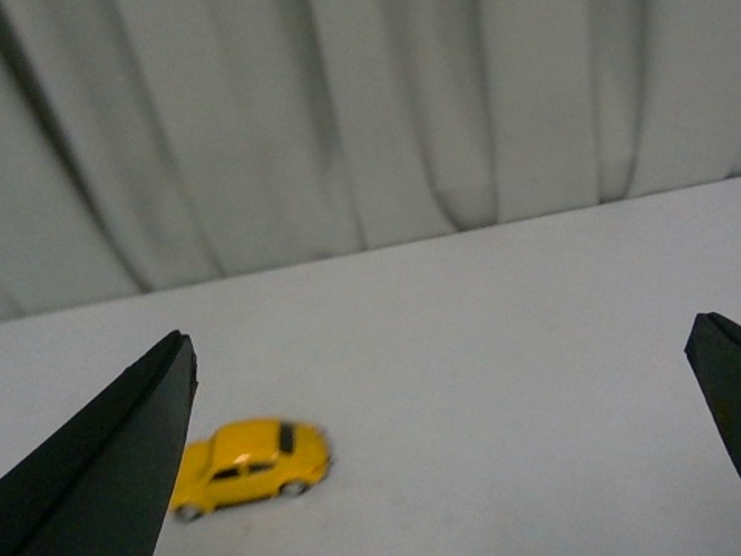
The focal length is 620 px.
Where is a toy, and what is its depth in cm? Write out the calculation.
Location: (253, 459)
Edges: (236, 424), (254, 499)
Size in the image = √((254 − 236)² + (499 − 424)²) = 77 px
True size ≈ 4.8 cm
Distance = focal length × true size / size in the image = 620 × 4.8 / 77 = 38.6 cm
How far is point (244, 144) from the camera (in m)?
0.520
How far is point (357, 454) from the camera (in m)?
0.419
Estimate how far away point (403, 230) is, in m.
0.592
